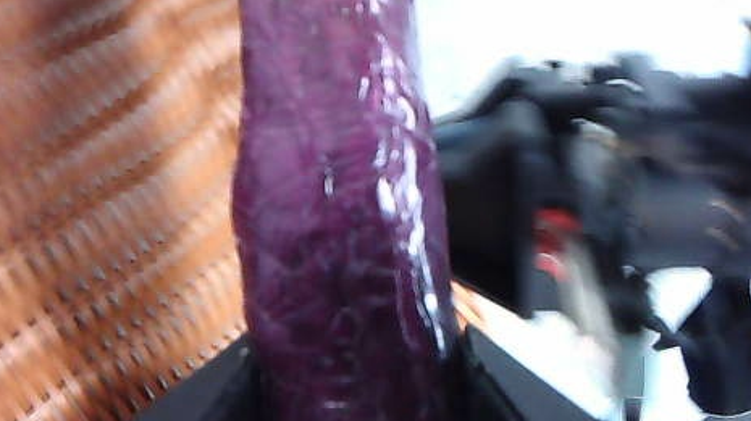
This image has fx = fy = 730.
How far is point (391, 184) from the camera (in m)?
0.11
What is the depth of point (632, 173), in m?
0.25
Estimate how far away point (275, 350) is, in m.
0.11
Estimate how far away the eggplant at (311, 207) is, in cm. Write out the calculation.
Physical span ≈ 3.2 cm
Edges: (233, 216), (441, 194)
Span in pixels = √((441 - 233)² + (216 - 194)²) = 209 px
Depth = focal length × physical span / span in pixels = 730 × 3.2 / 209 = 11.2 cm
